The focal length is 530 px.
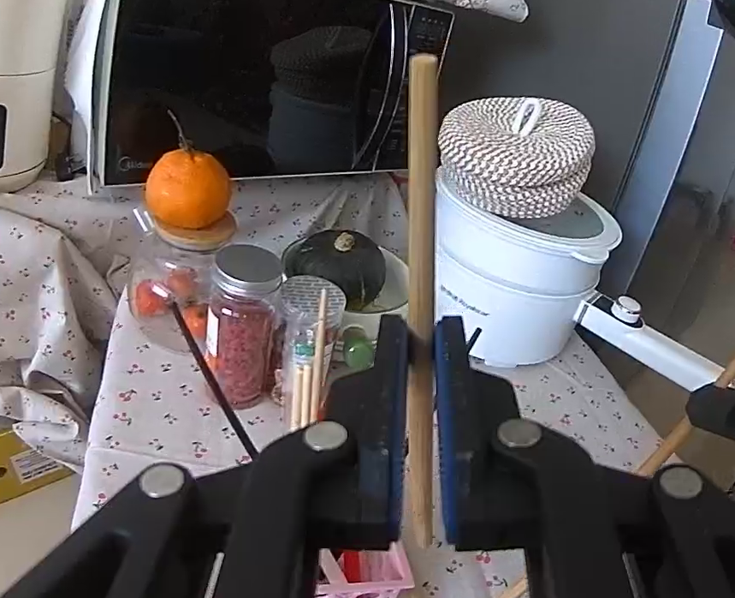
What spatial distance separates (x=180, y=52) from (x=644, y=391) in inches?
45.86

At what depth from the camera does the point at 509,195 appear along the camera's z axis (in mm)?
492

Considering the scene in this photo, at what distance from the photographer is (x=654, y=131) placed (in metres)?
0.61

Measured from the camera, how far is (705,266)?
1070mm

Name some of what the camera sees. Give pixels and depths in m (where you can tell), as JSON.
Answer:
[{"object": "wooden chopstick", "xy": [419, 210]}, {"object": "fridge", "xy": [614, 4], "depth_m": 0.605}, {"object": "pink utensil basket", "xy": [358, 591], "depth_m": 0.259}, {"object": "microwave", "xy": [263, 81], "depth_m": 0.550}]

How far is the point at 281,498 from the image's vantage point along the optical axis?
7.0cm

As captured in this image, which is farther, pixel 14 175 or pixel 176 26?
pixel 14 175

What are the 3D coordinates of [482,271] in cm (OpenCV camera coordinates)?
(12.1, -2.8, 54.8)

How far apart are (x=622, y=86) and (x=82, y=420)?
0.87m

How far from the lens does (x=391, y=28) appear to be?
0.59 meters

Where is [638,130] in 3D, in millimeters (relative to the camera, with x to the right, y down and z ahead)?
(377, -224, 634)

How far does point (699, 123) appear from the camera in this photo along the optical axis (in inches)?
22.83

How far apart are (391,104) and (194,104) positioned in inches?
10.57

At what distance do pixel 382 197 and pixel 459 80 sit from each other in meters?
0.27

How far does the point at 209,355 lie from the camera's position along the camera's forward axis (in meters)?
0.45

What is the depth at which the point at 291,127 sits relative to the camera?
61.1 centimetres

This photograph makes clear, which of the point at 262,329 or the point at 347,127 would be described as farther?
the point at 347,127

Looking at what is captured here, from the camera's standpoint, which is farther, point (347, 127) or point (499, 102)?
point (347, 127)
